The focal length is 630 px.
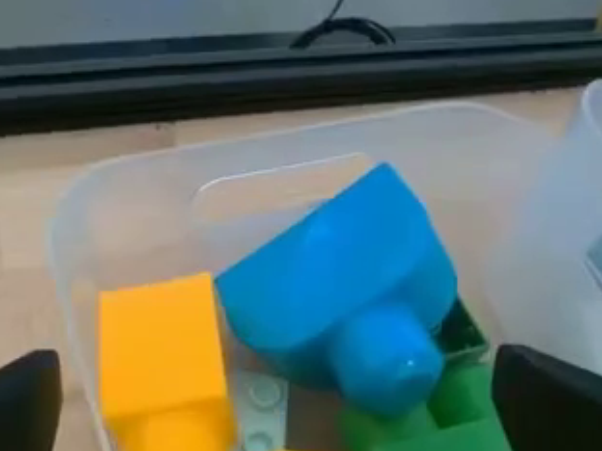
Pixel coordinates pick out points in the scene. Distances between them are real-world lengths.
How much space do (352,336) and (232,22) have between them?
69.02 inches

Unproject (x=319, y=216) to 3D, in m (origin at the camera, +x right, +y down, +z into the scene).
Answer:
(0.005, -0.002, 0.185)

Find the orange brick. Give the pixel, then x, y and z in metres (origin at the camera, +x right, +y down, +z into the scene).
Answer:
(164,384), at (-0.033, 0.038, 0.146)

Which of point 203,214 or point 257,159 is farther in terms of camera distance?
point 203,214

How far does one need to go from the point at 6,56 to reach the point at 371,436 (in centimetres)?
160.5

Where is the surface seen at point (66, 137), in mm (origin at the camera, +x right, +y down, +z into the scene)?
(-97, -36, 250)

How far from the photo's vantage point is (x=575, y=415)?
90 millimetres

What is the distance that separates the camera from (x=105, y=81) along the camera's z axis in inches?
9.92

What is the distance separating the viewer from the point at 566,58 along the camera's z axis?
0.34 metres

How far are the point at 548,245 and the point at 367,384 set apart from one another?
0.09 metres

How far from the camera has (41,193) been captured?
23.0 centimetres

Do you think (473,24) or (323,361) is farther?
(473,24)

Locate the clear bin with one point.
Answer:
(99, 212)

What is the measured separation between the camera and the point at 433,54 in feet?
1.04

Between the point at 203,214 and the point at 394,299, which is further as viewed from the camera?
the point at 203,214

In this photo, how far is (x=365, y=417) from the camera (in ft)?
0.58

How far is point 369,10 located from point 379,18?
40 millimetres

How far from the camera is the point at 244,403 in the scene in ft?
0.63

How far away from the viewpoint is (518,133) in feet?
0.64
